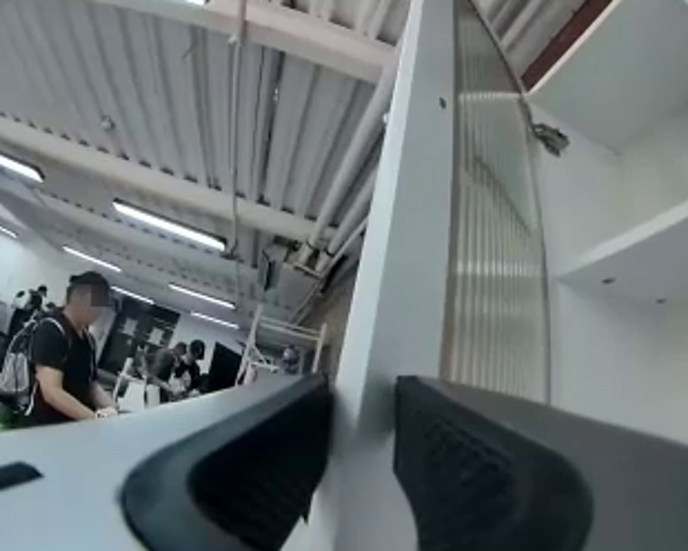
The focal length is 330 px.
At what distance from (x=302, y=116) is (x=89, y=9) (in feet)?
4.935

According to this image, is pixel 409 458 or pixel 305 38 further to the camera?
pixel 305 38

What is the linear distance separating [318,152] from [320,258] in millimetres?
1039

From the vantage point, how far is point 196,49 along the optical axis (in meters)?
1.563

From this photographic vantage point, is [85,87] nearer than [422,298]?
No

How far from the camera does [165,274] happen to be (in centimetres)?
453.2

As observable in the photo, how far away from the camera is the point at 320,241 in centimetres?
263.9

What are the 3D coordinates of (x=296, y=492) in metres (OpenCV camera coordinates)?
(-0.015, 0.067, 0.098)

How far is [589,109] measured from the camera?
423mm

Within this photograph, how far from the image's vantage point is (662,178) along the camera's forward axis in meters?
0.392

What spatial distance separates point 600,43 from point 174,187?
10.776 feet

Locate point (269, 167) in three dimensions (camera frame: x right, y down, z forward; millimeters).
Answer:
(-599, -843, 2535)

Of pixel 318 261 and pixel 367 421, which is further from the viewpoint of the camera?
pixel 318 261

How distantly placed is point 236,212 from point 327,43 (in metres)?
1.966

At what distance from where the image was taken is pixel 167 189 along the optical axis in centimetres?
289.0

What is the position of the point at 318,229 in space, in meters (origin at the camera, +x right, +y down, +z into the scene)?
(-0.183, -0.321, 2.367)

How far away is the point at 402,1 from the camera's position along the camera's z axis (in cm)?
112.8

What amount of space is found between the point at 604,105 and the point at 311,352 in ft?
9.311

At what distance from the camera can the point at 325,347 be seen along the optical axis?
2.948 m

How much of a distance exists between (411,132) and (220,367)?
4046 millimetres

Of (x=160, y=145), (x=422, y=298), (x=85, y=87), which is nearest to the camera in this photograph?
(x=422, y=298)

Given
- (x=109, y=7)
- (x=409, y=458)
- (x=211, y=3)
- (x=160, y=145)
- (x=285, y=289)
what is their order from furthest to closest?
(x=285, y=289), (x=160, y=145), (x=109, y=7), (x=211, y=3), (x=409, y=458)

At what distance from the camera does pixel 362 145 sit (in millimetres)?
1488
